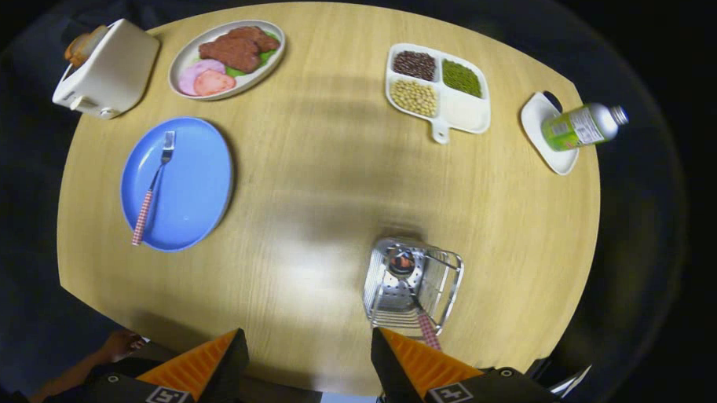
the point at (x=472, y=77) z distance from camera: 33.2 cm
nearer item, the red-and-white checked handle seen at (x=425, y=329) vs the round pale wooden tabletop seen at (x=326, y=198): The red-and-white checked handle
line length the point at (x=354, y=213) to the round pale wooden tabletop seen at (x=326, y=198): 4.0 cm
depth at the point at (x=478, y=138): 32.9 cm
camera-to-round blue plate seen at (x=192, y=198) distance: 29.4 cm
